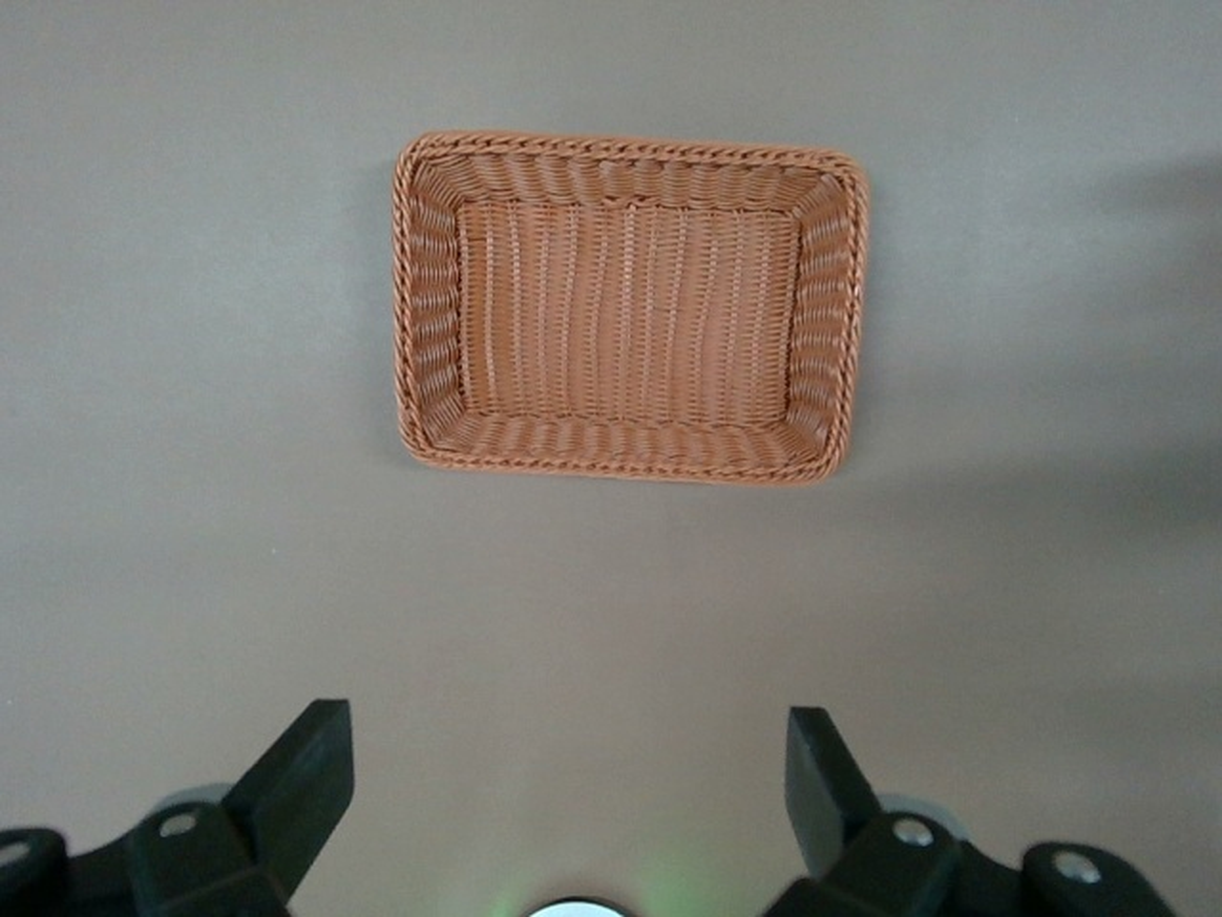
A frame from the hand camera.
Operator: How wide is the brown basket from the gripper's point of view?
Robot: 24.2 cm
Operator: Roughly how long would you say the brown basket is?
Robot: 33.9 cm
